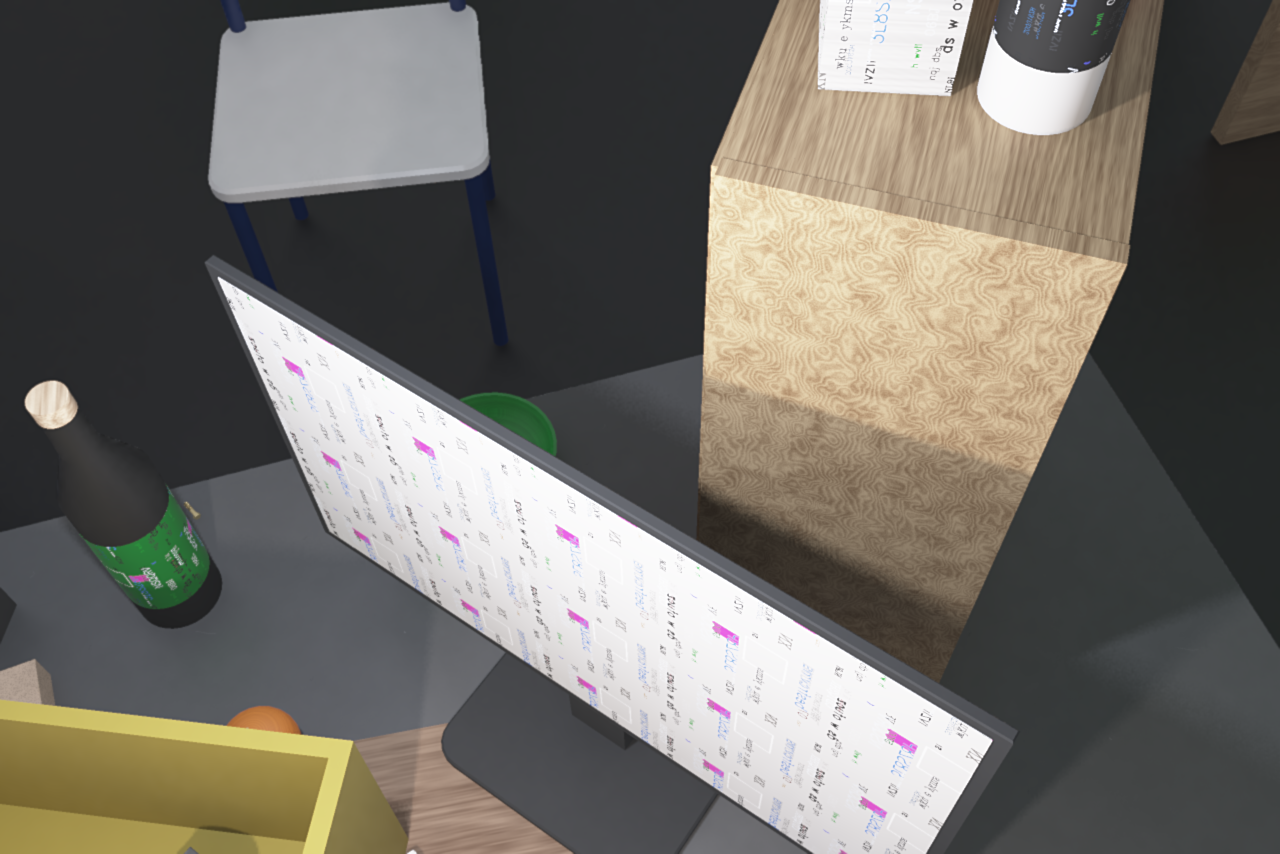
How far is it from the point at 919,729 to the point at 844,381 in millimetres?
204

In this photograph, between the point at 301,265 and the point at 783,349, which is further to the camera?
the point at 301,265

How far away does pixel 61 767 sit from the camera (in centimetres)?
92.8

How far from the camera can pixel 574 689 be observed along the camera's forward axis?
0.975 m

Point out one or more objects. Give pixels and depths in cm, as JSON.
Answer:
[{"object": "bottle", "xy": [127, 515], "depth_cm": 98.1}]

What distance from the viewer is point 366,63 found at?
2.119 meters

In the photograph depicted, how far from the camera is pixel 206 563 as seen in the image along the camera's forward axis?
1112 millimetres

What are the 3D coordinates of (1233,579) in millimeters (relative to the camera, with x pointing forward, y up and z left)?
(1139, -138, -536)

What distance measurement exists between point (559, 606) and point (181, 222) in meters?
1.978

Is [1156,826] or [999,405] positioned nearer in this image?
[999,405]

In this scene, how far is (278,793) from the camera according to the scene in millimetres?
913

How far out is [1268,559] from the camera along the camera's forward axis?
2.078m

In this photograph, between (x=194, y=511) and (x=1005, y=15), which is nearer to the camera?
(x=1005, y=15)

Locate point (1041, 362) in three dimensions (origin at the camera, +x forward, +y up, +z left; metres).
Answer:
(0.676, 0.035, -0.215)

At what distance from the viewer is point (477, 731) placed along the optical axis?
1059 millimetres

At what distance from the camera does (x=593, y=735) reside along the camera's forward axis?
41.54 inches

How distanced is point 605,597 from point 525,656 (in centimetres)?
21.8

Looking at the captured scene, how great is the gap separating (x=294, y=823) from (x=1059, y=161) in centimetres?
73.2
